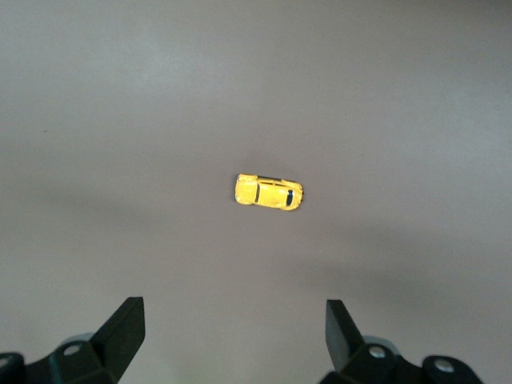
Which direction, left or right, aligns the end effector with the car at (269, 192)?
right
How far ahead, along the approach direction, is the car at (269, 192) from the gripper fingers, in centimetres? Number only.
31.0
